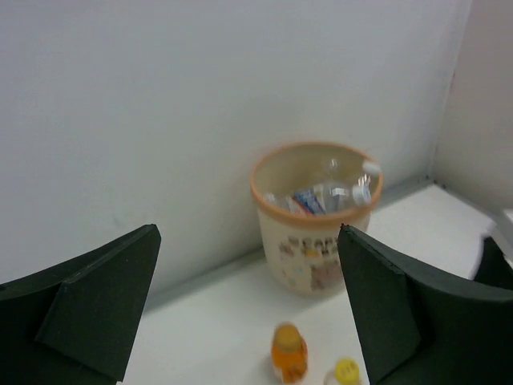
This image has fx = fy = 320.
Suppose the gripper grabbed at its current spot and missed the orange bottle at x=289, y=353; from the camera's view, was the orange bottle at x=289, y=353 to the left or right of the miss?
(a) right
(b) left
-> (a) right
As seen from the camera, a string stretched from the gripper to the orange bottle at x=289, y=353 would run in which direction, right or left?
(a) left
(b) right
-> (b) right
